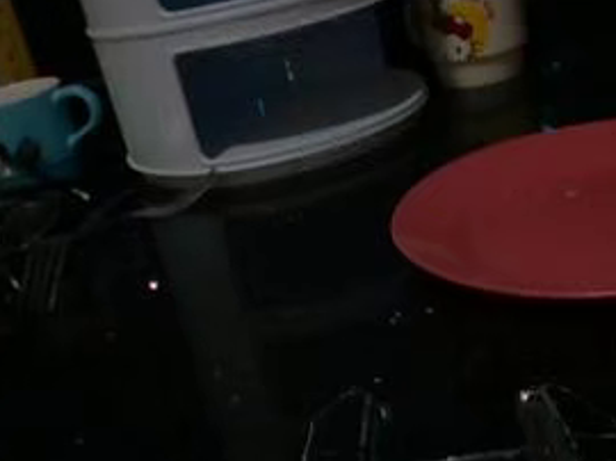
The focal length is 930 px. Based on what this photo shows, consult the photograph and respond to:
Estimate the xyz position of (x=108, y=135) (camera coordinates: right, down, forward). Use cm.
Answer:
(-15.1, -7.1, 73.1)

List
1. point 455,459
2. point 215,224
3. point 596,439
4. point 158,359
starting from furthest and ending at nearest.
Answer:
point 215,224 → point 158,359 → point 455,459 → point 596,439

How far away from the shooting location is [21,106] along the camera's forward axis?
69.1 cm

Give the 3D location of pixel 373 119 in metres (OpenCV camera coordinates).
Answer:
(0.045, -0.076, 0.652)

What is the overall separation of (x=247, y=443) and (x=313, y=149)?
12.97 inches

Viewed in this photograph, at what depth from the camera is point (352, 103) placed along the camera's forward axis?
681mm

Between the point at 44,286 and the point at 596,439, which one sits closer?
the point at 596,439

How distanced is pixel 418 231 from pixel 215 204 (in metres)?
0.190

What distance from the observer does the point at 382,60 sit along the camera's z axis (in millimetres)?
721

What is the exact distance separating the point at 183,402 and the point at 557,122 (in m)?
0.335

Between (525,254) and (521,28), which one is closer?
(525,254)

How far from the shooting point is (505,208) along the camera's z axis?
0.484m

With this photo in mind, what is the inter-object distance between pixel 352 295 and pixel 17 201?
32.2cm

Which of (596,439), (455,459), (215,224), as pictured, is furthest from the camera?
(215,224)

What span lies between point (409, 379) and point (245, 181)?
310 mm

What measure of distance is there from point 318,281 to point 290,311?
3.0cm

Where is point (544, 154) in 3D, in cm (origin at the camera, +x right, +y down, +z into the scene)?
(13.5, -4.3, 53.0)

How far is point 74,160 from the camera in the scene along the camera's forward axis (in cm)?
70.8

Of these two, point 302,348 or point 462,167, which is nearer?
point 302,348

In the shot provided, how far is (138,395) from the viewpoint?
1.262 feet

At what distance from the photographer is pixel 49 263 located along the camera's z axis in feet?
1.769

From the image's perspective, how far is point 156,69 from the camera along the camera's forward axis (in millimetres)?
626

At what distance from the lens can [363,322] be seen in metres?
0.401
